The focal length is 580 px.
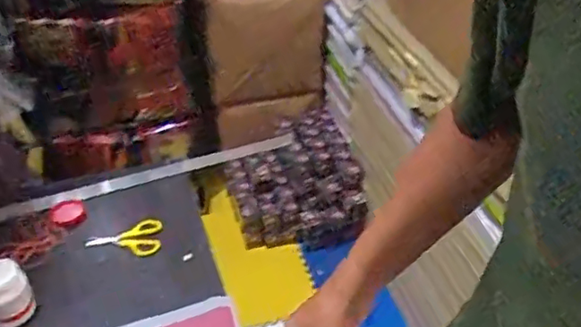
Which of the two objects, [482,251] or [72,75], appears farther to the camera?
[72,75]

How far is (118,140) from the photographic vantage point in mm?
1691

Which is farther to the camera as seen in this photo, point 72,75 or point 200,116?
point 200,116

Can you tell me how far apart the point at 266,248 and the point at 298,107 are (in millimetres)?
558

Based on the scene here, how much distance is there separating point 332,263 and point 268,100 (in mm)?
598

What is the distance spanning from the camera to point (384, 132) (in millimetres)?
1743

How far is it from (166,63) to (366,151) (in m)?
0.64

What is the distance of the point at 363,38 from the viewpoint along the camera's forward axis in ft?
4.91

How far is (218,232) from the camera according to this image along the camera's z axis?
181.0 centimetres

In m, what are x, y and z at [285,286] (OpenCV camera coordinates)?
(-0.016, 0.375, 1.795)

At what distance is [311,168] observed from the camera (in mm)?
1750

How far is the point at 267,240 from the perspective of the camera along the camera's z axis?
1783 mm

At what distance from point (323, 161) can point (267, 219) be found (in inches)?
9.78

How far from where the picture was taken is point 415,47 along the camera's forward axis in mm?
1533

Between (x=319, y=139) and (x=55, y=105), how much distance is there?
793 millimetres

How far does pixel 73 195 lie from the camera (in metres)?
0.99

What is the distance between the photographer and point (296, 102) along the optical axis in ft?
6.78

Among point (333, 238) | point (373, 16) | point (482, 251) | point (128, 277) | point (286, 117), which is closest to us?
point (482, 251)

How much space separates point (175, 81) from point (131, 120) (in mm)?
178

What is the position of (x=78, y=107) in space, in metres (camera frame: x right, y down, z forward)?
(-0.577, -0.151, 1.566)

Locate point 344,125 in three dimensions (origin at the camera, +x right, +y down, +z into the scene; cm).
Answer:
(17.6, -12.3, 188.9)

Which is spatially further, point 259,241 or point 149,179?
point 259,241

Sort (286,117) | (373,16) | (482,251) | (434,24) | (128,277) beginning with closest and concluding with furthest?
1. (482,251)
2. (128,277)
3. (434,24)
4. (373,16)
5. (286,117)
